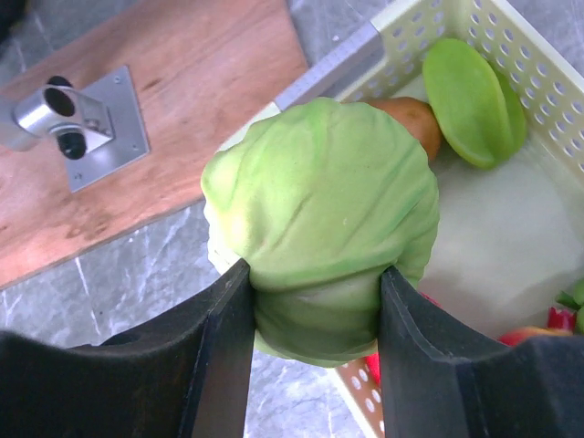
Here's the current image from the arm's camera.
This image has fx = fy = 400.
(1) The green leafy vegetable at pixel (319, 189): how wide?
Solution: 6.9 cm.
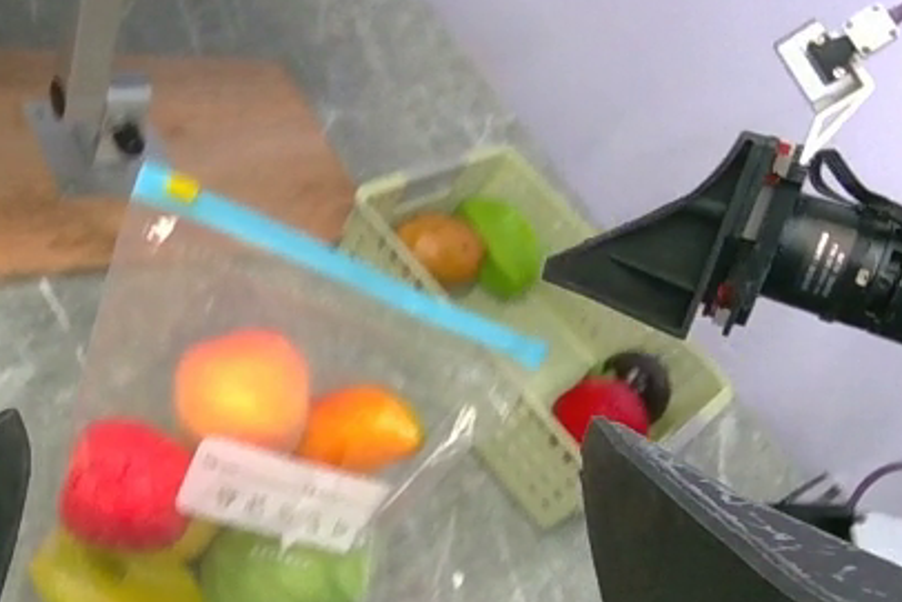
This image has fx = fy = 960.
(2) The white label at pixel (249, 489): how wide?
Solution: 3.8 cm.
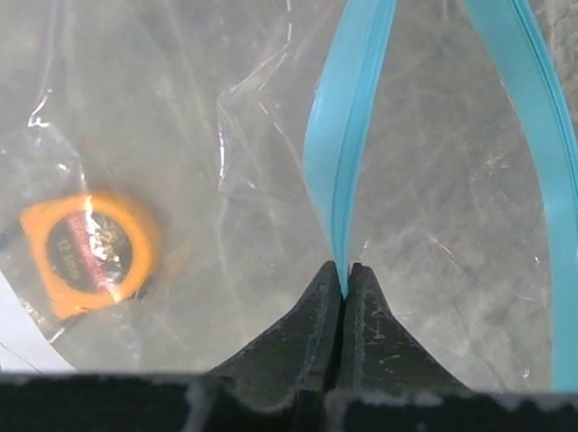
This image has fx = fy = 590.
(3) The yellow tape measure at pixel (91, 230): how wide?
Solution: 6.4 cm.
